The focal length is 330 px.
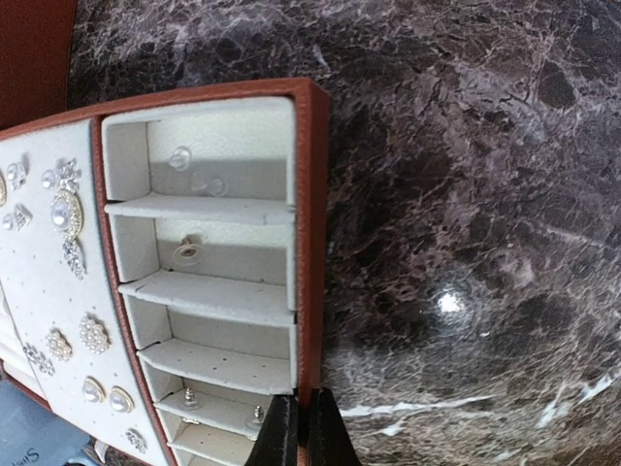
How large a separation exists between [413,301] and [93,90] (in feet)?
0.540

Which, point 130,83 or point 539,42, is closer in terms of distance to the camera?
point 539,42

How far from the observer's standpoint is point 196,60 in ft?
0.364

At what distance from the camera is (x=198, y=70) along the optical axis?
0.112m

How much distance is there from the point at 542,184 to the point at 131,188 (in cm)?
13.3

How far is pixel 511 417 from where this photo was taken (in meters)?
0.115

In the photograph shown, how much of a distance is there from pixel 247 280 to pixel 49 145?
77 mm

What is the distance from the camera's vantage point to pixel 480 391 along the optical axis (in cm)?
11.6

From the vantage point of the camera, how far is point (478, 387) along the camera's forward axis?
0.115 meters

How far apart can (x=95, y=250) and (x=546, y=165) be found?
0.490 ft

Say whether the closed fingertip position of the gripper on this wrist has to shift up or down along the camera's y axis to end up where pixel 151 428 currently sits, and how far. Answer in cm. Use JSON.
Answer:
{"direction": "down", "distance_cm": 2.5}

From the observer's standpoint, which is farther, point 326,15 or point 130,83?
point 130,83

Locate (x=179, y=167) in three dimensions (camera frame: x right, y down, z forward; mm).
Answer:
(-34, -19, 88)

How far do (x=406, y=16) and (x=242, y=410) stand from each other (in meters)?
0.146

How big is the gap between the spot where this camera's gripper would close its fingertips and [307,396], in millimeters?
11

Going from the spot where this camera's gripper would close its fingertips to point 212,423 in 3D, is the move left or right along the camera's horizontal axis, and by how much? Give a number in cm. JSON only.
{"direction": "left", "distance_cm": 3.1}

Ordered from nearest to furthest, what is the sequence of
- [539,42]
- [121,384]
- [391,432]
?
[539,42] < [121,384] < [391,432]

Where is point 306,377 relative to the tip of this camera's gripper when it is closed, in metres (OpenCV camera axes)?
(0.001, -0.014, -0.011)

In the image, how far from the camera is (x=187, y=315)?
0.104 metres

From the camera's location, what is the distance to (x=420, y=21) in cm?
9.1

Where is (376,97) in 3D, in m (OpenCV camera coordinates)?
(0.025, -0.045, 0.101)

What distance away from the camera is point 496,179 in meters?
0.098

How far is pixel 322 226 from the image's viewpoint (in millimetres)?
87

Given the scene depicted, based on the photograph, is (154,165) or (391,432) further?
(391,432)

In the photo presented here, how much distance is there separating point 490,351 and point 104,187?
145 mm

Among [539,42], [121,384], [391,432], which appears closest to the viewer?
[539,42]

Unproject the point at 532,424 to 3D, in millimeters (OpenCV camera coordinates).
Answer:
(109, 91, 113)
